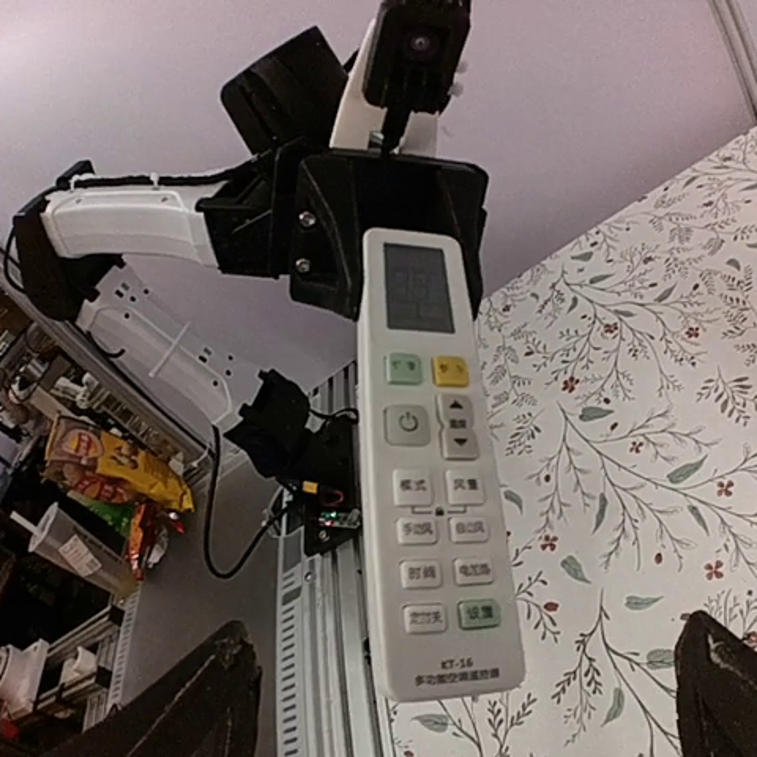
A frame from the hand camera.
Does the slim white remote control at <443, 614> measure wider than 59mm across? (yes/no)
no
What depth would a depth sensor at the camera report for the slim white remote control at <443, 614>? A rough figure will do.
From the lens, the slim white remote control at <443, 614> is about 117mm away.
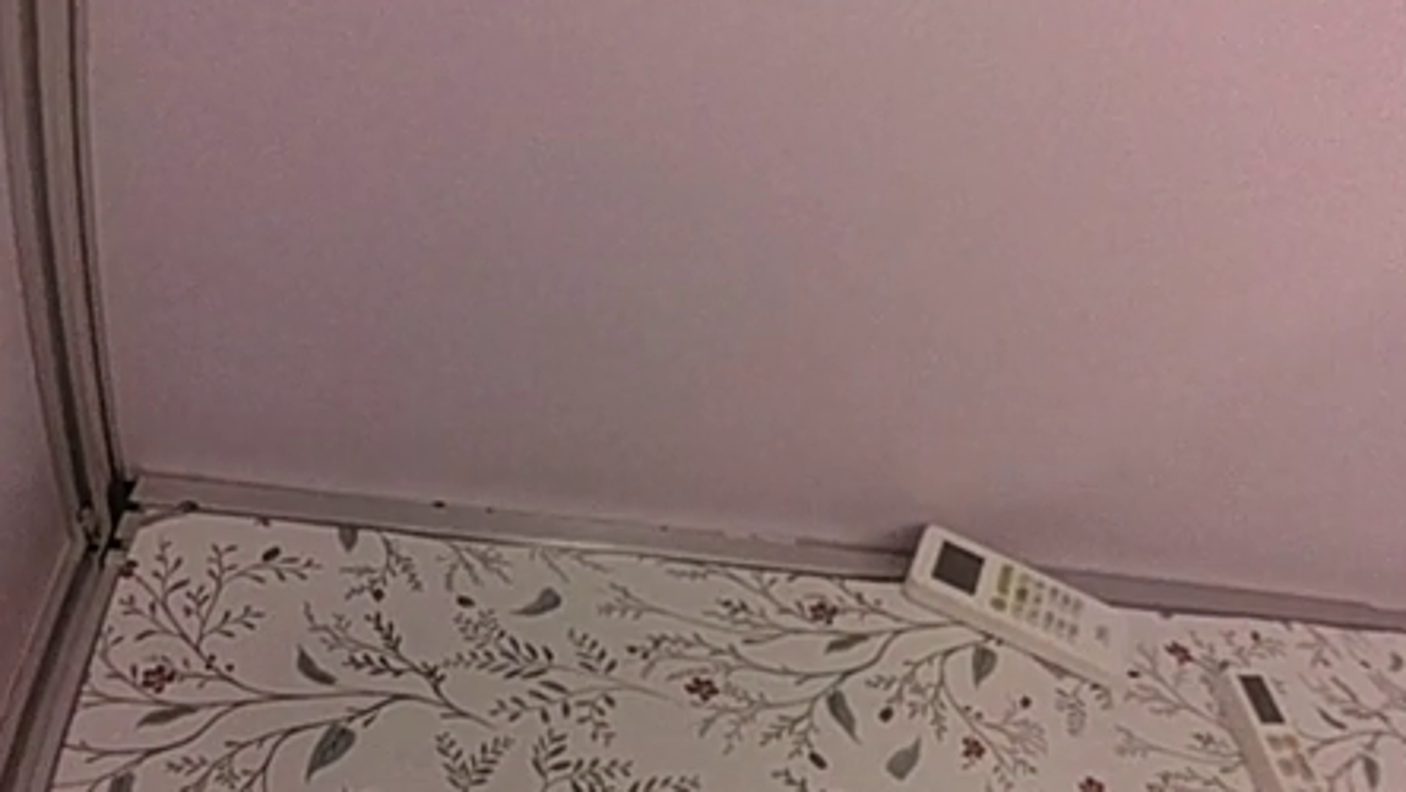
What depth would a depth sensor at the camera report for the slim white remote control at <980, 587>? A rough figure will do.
From the lens, the slim white remote control at <980, 587> is about 607mm away.
